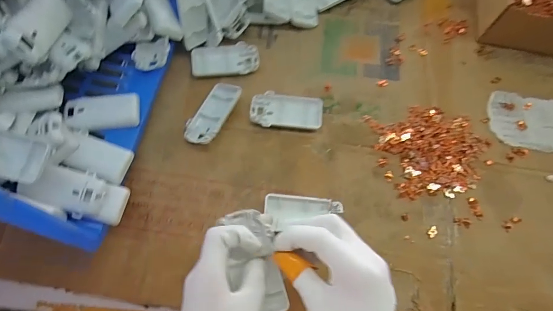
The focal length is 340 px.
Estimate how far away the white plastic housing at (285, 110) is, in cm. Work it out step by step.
Opposite edges: (249, 108), (323, 113)
Real size ~ 10.2 cm
Size in pixels = sqrt((323 - 249)**2 + (113 - 108)**2) = 74 px
Depth = focal length * real size / size in pixels = 340 * 10.2 / 74 = 46.9 cm
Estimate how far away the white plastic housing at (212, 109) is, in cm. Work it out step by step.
Opposite edges: (231, 84), (191, 143)
Real size ~ 9.8 cm
Size in pixels = sqrt((231 - 191)**2 + (143 - 84)**2) = 71 px
Depth = focal length * real size / size in pixels = 340 * 9.8 / 71 = 46.9 cm
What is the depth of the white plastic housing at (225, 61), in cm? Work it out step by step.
Opposite edges: (190, 61), (259, 57)
Real size ~ 10.2 cm
Size in pixels = sqrt((259 - 190)**2 + (61 - 57)**2) = 69 px
Depth = focal length * real size / size in pixels = 340 * 10.2 / 69 = 50.3 cm
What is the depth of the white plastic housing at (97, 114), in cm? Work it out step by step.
Opposite edges: (64, 116), (140, 110)
Real size ~ 9.8 cm
Size in pixels = sqrt((140 - 64)**2 + (116 - 110)**2) = 76 px
Depth = focal length * real size / size in pixels = 340 * 9.8 / 76 = 43.8 cm
